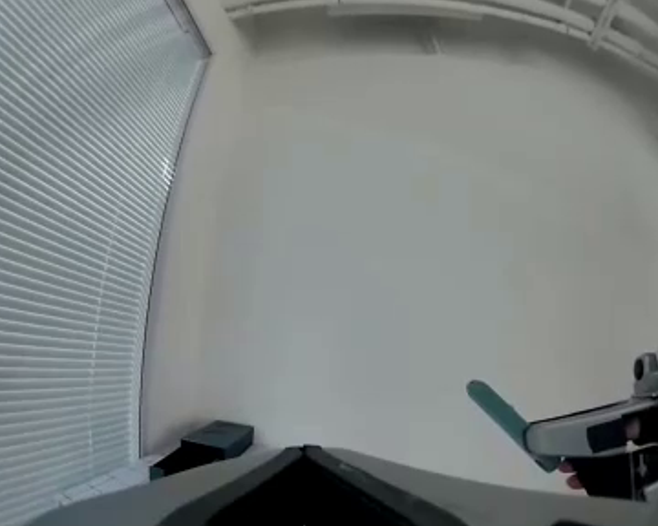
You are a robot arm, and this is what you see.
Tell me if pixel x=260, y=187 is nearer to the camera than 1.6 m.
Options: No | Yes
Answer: Yes
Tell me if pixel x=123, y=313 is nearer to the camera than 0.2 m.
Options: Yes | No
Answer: No
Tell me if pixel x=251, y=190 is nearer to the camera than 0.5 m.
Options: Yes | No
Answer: No
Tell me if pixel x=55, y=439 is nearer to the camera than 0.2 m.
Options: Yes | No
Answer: No
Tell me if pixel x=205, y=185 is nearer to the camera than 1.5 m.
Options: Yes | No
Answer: Yes
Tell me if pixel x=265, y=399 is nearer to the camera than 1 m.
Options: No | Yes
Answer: Yes
